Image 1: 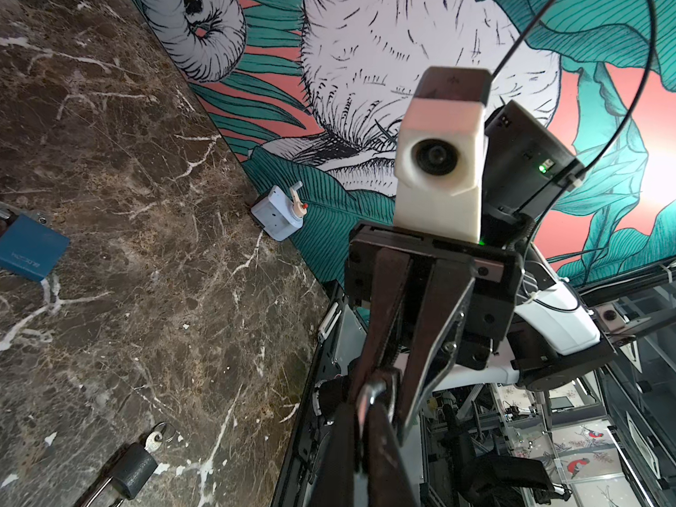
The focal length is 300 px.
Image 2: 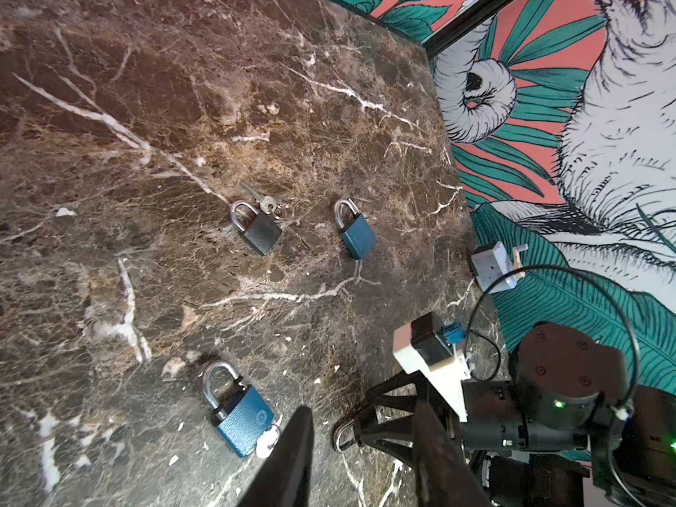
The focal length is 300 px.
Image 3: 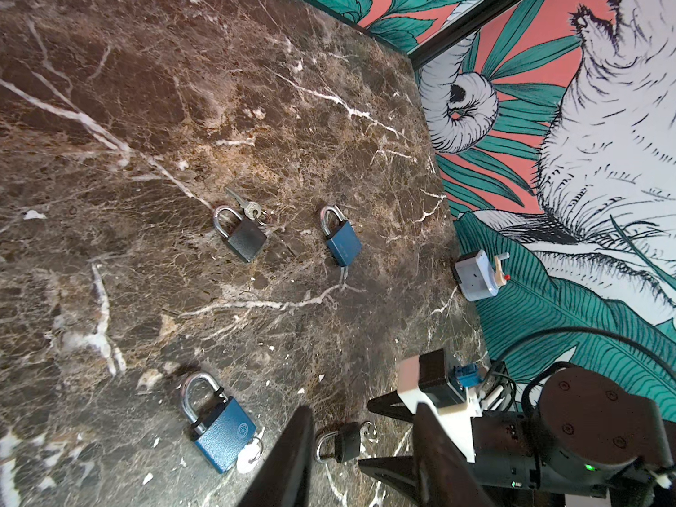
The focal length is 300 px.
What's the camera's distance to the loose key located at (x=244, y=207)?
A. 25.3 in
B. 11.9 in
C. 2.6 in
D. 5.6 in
B.

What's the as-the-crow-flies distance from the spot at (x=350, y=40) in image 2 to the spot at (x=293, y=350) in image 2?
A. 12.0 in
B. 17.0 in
B.

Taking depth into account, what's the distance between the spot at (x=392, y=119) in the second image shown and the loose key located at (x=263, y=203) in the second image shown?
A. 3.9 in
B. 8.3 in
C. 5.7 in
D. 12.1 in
D.

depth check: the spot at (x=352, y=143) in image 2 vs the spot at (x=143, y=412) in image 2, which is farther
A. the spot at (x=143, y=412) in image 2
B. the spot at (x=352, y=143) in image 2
B.

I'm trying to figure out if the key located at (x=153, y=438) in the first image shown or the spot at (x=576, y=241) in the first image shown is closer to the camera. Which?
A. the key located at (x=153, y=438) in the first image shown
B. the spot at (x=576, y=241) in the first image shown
A.

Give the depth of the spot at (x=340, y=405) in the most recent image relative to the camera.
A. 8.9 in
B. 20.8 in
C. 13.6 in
C.

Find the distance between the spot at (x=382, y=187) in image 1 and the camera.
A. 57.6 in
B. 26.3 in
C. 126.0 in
B.

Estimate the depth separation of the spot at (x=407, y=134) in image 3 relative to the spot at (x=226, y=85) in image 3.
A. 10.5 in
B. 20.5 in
A.

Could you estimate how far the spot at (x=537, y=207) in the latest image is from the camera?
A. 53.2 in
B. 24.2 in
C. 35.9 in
B.

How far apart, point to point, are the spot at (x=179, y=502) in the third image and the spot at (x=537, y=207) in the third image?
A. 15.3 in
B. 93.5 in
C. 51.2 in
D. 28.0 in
D.

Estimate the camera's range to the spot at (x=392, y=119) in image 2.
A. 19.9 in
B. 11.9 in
A.

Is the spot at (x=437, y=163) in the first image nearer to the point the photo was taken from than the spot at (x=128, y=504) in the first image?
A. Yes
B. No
A.

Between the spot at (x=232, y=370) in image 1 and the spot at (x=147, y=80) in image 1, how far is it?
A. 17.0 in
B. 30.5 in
A.

